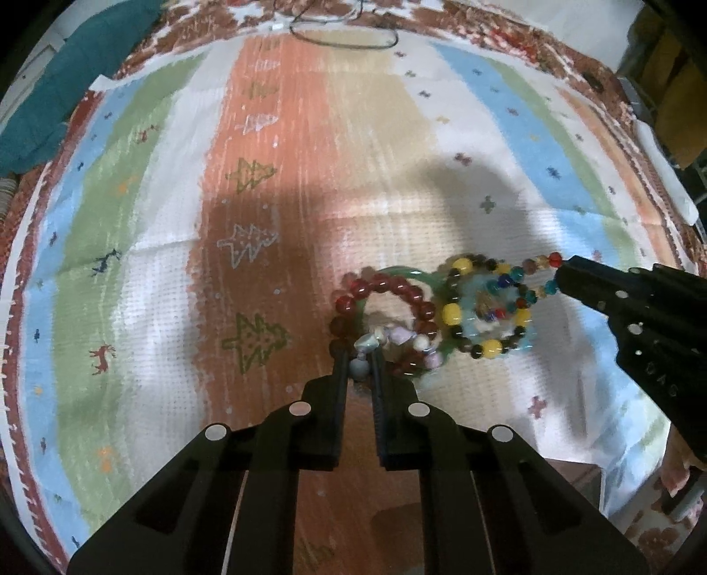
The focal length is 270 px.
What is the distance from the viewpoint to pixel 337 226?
0.183 metres

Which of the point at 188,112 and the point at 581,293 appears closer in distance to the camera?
the point at 581,293

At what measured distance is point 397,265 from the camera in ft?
0.592

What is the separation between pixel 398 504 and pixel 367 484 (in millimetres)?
27

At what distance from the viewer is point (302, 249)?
17.5cm

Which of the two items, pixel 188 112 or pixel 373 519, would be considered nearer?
pixel 373 519

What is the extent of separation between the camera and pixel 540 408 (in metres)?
0.162

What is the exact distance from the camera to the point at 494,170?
0.223 m

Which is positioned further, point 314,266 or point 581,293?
point 314,266

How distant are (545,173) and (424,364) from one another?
267mm

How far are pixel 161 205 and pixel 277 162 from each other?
4.11 inches

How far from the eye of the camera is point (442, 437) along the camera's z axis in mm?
67

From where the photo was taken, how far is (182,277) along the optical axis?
0.516 ft

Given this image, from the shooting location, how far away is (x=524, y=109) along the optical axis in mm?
286

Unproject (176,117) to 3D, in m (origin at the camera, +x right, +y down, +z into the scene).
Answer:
(-0.202, -0.193, 0.205)

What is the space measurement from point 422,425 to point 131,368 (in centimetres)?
18.7

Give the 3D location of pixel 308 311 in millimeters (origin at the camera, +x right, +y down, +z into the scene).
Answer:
(-30, 12, 164)

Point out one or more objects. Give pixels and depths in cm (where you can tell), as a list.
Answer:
- multicolour bead bracelet (462,266)
- dark red bead bracelet (389,283)
- pale stone-bead bracelet (398,337)
- green bangle (438,283)
- striped cloth (133,221): 16.5 cm
